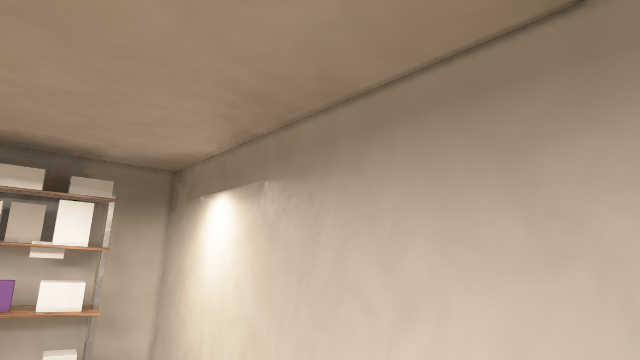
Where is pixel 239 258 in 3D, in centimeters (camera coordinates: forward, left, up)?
(251.8, 48.9, -47.7)

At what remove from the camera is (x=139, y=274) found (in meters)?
3.919

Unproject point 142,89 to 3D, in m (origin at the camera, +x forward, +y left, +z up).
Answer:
(1.867, 0.800, 0.408)

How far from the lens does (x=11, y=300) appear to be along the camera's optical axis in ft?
10.061

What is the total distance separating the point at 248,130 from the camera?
2424 millimetres

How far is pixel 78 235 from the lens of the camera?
3255 mm

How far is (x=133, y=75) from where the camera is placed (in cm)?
170.8

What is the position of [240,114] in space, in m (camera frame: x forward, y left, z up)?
(2.127, 0.408, 0.336)

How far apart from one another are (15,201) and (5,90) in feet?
5.671

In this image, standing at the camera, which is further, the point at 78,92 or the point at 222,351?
the point at 222,351

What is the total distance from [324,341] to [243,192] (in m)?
1.214

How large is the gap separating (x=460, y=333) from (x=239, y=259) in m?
1.621

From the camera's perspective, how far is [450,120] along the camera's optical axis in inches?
51.15

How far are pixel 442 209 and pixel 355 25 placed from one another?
0.607 m

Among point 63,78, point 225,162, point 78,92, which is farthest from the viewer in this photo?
point 225,162

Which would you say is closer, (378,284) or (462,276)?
(462,276)

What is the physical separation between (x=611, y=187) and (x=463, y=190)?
0.384 meters

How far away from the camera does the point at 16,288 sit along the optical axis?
3.307 meters

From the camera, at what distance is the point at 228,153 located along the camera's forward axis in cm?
296.1

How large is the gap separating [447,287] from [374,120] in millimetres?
699

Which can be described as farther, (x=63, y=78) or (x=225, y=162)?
(x=225, y=162)

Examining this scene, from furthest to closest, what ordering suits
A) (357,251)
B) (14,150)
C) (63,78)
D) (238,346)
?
(14,150), (238,346), (63,78), (357,251)

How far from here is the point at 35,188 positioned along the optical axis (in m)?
3.076
